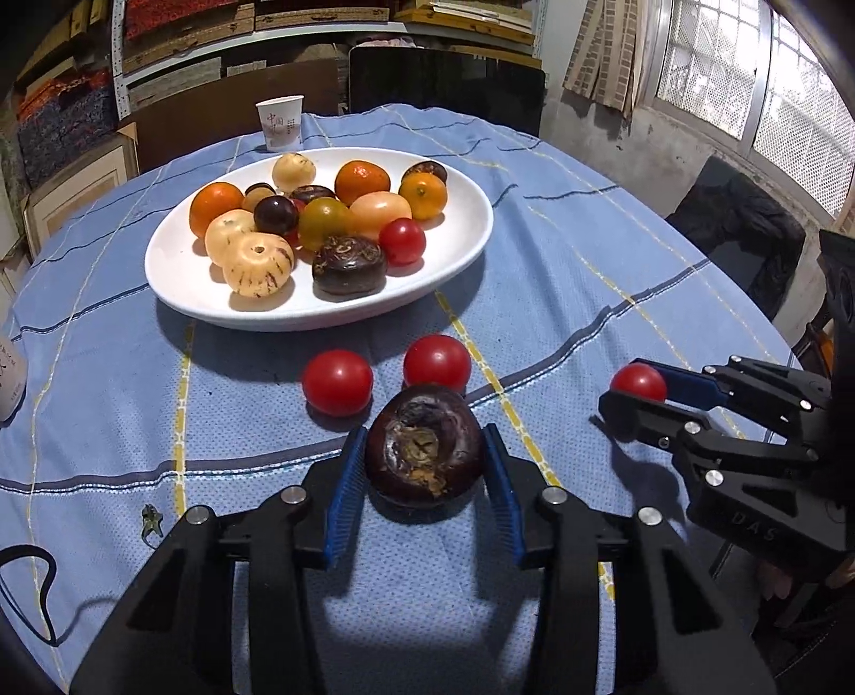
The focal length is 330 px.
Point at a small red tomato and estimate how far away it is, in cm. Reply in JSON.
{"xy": [336, 379], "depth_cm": 13.0}
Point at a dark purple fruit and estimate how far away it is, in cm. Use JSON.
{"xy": [422, 449], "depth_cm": 10.7}
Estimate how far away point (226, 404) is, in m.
0.140
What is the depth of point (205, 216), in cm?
17.9
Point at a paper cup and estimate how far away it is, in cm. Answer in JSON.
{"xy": [277, 114], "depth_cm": 34.2}
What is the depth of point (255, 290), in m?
0.156
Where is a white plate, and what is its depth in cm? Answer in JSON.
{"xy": [182, 276], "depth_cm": 17.4}
